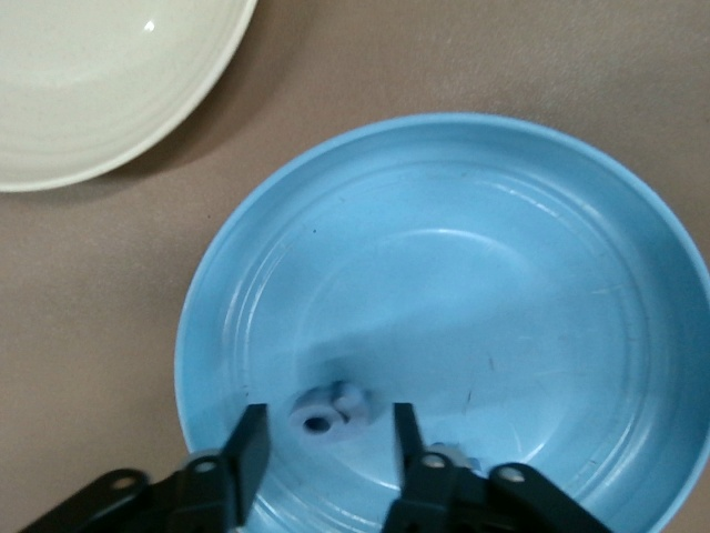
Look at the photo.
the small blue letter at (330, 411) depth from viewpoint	0.167 meters
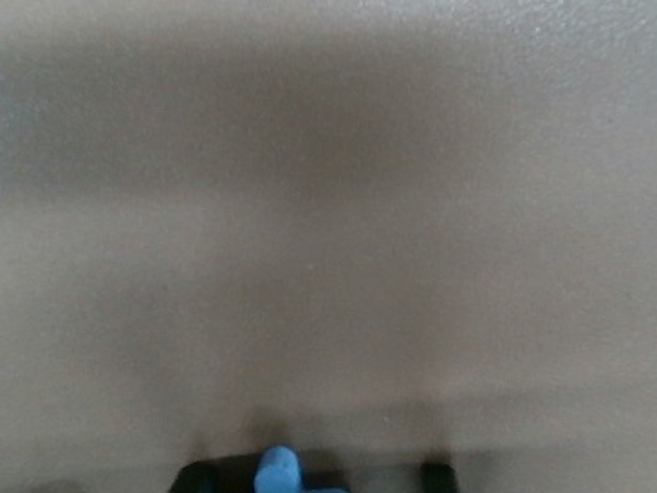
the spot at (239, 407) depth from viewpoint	0.150 meters
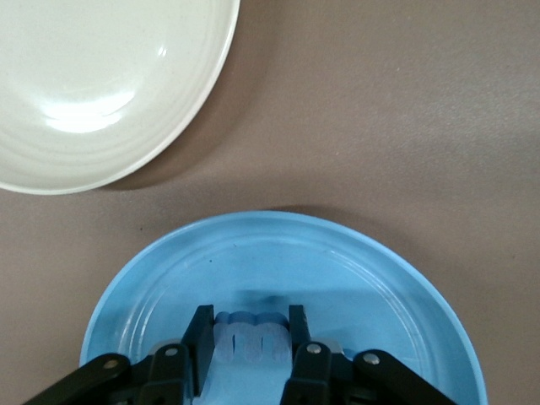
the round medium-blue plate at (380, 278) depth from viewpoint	0.159 meters
